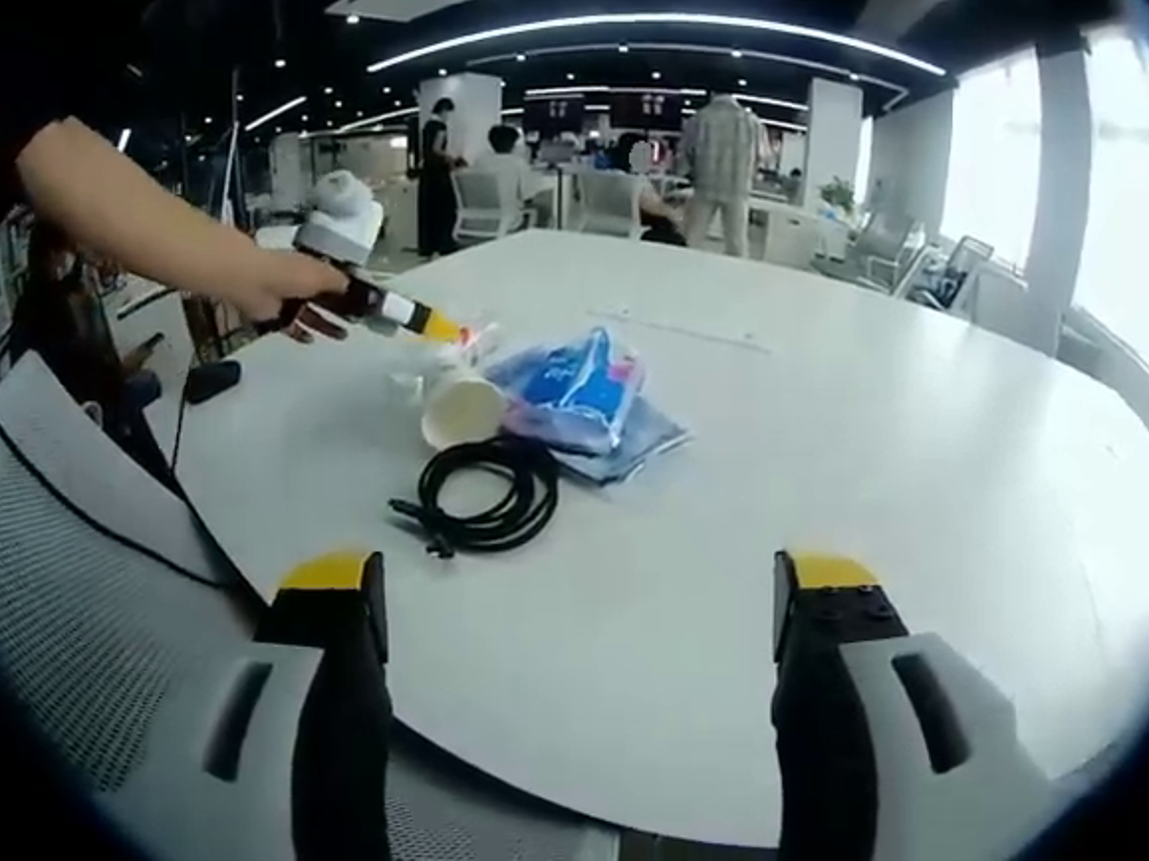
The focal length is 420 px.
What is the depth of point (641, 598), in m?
0.234
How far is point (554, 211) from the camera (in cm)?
365.3
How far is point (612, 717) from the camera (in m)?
0.164
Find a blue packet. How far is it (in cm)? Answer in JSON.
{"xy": [574, 393], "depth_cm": 35.0}
